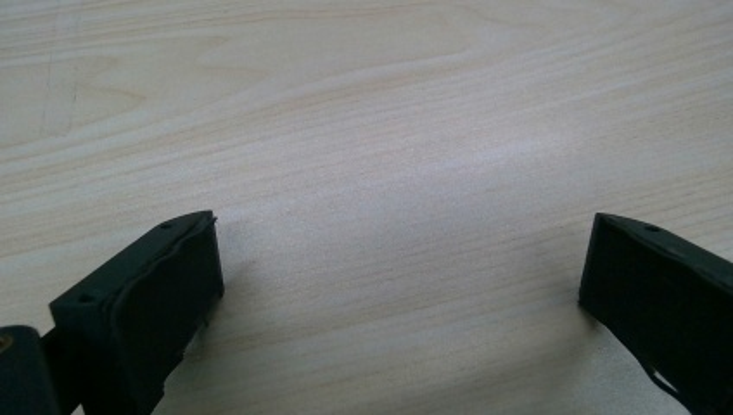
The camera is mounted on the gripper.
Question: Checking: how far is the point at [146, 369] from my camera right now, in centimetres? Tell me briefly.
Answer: About 6.3 cm from the camera.

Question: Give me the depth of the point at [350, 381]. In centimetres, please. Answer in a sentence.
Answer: The point at [350, 381] sits about 9.5 cm away.

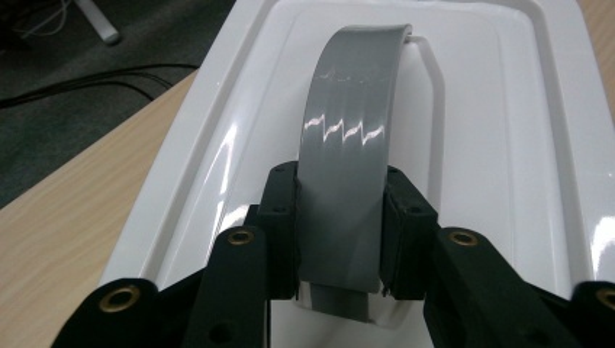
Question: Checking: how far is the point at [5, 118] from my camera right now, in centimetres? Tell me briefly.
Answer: About 123.1 cm from the camera.

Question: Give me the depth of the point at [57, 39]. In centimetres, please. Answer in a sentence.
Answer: The point at [57, 39] sits about 142.0 cm away.

